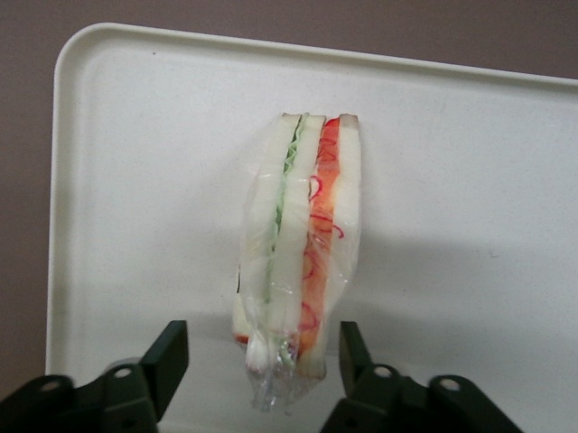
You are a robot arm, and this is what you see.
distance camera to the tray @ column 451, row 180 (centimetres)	21.4
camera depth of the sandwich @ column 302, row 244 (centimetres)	14.4
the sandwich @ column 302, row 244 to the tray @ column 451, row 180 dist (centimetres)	12.2
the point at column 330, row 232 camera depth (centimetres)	14.7
